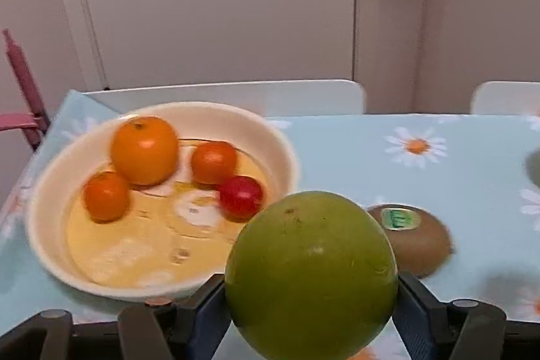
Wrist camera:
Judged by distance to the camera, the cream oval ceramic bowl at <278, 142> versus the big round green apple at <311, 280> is farther.
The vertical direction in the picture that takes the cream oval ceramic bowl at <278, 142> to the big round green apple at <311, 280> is down.
